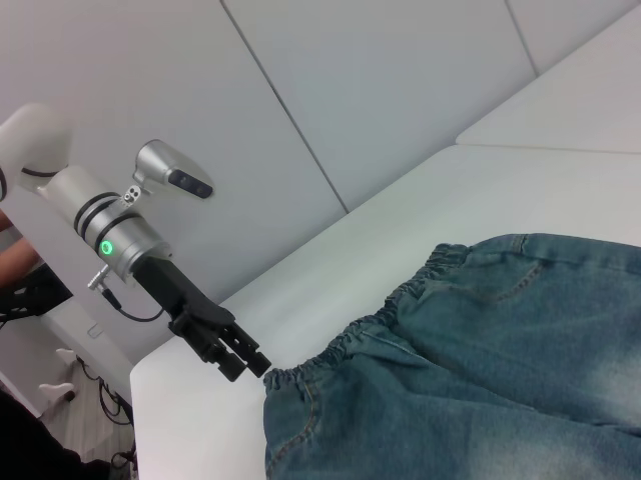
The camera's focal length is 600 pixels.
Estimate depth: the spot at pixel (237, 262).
36.5 inches

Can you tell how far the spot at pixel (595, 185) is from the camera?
24.3 inches

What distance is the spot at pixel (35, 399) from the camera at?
123.8 inches

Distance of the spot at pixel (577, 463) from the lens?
13.9 inches

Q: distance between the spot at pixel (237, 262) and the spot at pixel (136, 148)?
8.8 inches

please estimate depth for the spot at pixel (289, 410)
21.8 inches

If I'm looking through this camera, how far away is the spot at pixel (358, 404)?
20.2 inches

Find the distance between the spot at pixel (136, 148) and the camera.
32.4 inches

